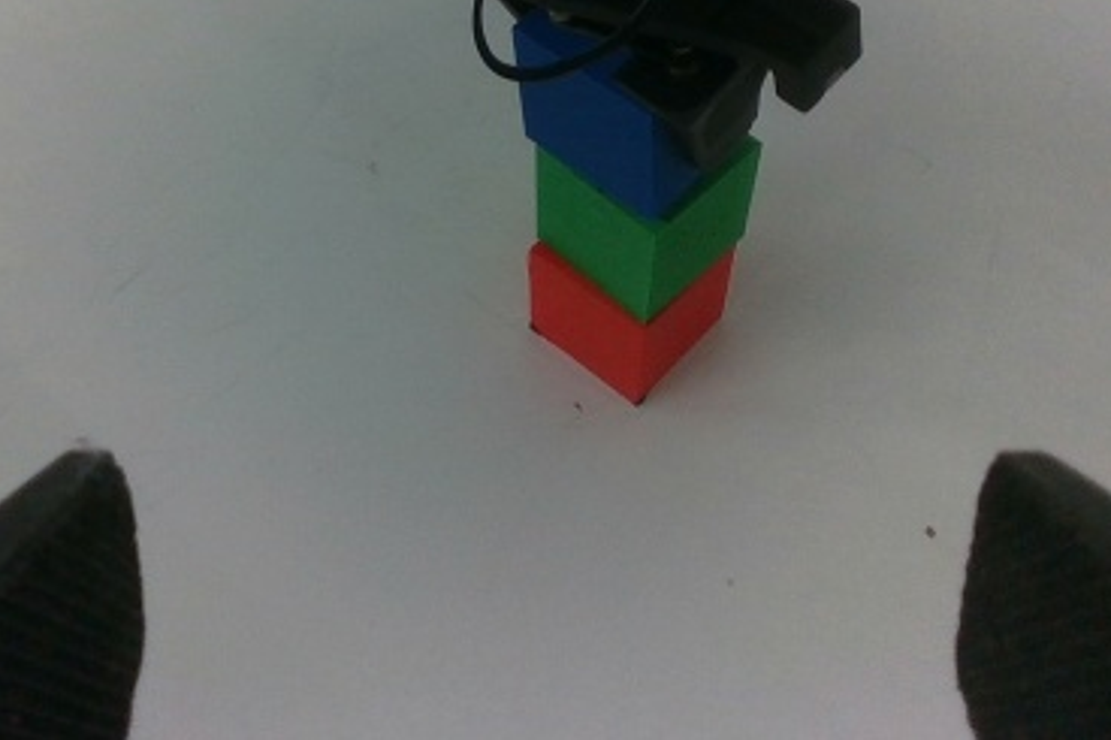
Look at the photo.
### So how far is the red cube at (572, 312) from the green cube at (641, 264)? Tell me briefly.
roughly 5.8 centimeters

